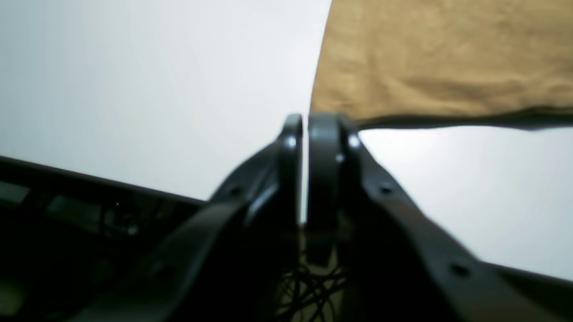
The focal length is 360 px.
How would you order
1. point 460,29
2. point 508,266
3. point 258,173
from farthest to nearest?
point 460,29 > point 508,266 > point 258,173

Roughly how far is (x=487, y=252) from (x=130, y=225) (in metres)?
0.592

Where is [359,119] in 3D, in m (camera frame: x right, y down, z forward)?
(0.036, -0.020, 0.176)

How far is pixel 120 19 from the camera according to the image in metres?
0.255

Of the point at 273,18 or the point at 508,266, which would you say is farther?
the point at 273,18

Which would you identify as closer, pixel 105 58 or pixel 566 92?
pixel 566 92

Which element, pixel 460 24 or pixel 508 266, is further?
pixel 460 24

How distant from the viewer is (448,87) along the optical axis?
176 mm

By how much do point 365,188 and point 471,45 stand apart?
14.3 centimetres

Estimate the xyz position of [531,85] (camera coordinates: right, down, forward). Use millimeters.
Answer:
(120, -37, 168)

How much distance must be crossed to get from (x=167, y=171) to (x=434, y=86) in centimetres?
14.2

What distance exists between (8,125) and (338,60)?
0.198 m

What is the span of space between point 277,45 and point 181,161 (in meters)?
0.087

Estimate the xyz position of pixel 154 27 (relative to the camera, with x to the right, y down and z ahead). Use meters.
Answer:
(-0.086, -0.088, 0.244)

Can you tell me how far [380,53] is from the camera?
0.635 feet

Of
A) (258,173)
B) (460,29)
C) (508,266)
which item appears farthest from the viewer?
(460,29)

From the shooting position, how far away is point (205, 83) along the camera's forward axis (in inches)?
8.34

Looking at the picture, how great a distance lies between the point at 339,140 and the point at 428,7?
14.3cm

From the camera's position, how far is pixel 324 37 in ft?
0.677

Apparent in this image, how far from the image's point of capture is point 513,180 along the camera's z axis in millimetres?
154

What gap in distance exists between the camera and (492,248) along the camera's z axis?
0.470 ft

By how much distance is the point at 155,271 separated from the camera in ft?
0.218

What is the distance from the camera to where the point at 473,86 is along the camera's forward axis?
17.4 centimetres
